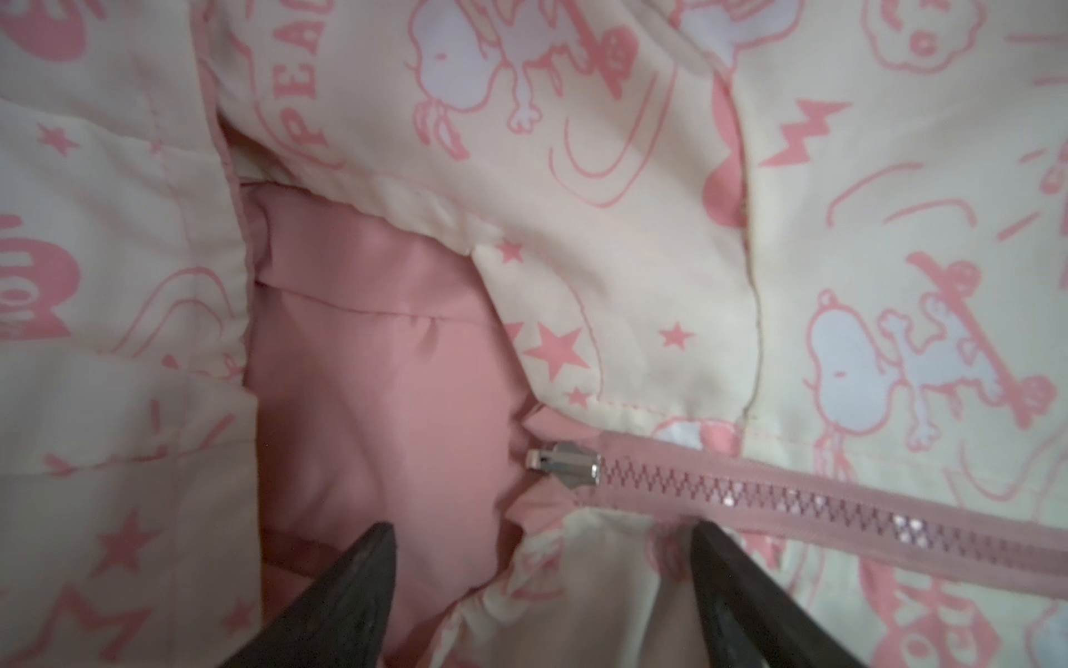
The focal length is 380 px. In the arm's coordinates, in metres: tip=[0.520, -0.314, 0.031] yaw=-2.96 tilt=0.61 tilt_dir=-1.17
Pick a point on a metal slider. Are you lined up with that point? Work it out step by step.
Metal slider: pixel (569, 466)
Where the gripper would land if lowered vertically: (541, 538)
Gap right in the picture: about 0.007 m
Gap up in the picture: about 0.018 m
Picture right, in the arm's axes = (cos(yaw), sin(yaw)) = (cos(-2.96), sin(-2.96)) = (-0.984, -0.181)
Picture up, in the arm's axes = (-sin(yaw), cos(yaw)) = (0.181, -0.984)
Move = gap right * picture right + gap up * picture up = 0.007 * (-0.984, -0.181) + 0.018 * (0.181, -0.984) = (-0.004, -0.019) m
New position = tip + move = (0.520, -0.314) + (-0.004, -0.019) = (0.516, -0.333) m
Length of the move = sqrt((-0.004)^2 + (-0.019)^2) = 0.019 m
Lined up (within 0.02 m)? 0.019 < 0.02, so yes
